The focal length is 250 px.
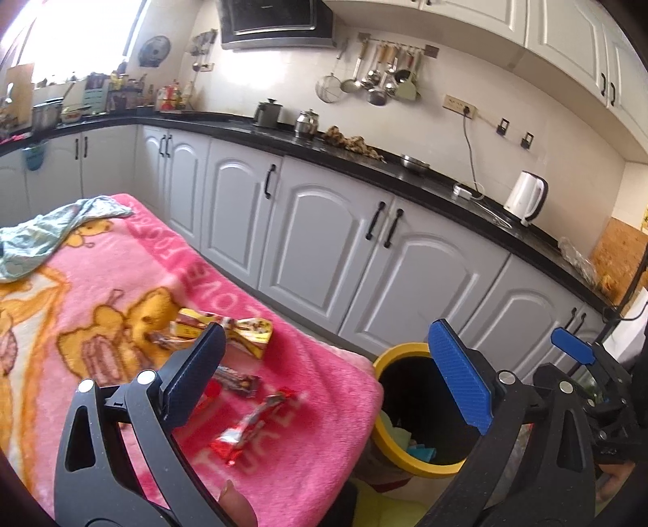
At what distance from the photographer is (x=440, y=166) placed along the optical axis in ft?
3.489

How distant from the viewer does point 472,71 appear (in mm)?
798

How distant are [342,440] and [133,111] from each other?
2174mm

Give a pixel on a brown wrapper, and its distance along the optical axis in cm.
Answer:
[237,381], 23.5 cm

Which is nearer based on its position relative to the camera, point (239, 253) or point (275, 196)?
point (275, 196)

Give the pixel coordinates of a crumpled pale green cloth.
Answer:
(45,235)

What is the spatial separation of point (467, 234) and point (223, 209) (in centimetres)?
93.6

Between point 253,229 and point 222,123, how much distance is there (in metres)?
0.608

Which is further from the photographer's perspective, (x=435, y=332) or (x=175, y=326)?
(x=175, y=326)

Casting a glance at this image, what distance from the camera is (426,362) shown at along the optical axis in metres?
0.443

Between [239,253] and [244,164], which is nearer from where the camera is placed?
[244,164]

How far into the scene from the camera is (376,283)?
0.815m

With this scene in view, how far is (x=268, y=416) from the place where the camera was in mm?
213

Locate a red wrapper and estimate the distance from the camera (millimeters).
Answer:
(251,430), 190 millimeters

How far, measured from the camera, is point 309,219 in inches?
33.11

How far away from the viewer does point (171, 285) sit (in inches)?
12.41

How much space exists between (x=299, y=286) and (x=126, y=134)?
148.5 cm

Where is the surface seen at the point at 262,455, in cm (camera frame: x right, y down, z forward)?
(-5.9, 19.0, 17.8)

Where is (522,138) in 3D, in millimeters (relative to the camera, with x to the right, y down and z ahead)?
(962, -581, 813)

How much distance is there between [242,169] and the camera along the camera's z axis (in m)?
0.888

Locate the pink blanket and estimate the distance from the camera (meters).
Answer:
[316, 389], 0.257 meters
